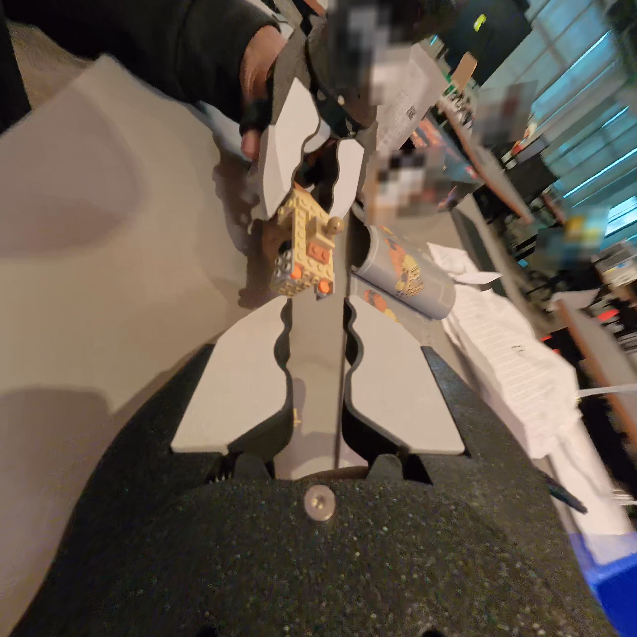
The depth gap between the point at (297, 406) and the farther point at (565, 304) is 50 inches.
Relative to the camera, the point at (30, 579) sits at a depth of 4 inches.
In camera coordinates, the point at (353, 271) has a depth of 11 inches.
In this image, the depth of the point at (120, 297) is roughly 6 inches.
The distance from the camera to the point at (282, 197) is 7 inches.
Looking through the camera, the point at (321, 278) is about 7 inches away.
